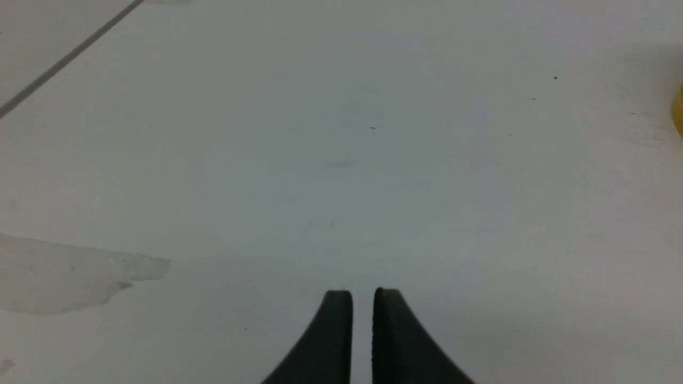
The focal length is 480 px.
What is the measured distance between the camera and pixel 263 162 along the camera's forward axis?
0.336m

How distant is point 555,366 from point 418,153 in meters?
0.170

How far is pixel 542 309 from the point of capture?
0.256 metres

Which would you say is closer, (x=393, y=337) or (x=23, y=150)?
(x=393, y=337)

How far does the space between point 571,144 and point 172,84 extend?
1.058ft

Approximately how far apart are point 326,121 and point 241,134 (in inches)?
2.59

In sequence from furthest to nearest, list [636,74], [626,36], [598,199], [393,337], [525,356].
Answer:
[626,36], [636,74], [598,199], [525,356], [393,337]

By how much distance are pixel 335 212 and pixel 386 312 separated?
204 mm

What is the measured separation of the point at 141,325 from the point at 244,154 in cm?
14.1

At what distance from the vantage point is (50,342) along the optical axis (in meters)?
0.234

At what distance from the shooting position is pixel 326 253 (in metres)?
0.279

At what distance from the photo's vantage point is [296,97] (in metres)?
0.399

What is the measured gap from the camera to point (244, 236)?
0.287m

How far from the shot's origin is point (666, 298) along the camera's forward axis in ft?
0.864

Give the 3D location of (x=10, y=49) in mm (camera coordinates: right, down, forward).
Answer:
(-306, -136, 443)

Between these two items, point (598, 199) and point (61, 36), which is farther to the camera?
point (61, 36)

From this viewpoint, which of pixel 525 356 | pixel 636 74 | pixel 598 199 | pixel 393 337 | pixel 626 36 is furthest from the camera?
pixel 626 36

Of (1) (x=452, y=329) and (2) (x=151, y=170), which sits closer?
(1) (x=452, y=329)

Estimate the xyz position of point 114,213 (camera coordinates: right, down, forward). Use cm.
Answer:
(-14.1, 1.0, 29.7)

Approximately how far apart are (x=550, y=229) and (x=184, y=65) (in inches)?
12.98

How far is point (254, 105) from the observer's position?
15.28 inches

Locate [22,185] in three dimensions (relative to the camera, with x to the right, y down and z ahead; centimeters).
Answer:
(-20.8, -0.8, 31.2)

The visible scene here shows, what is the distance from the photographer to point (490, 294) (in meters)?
0.262
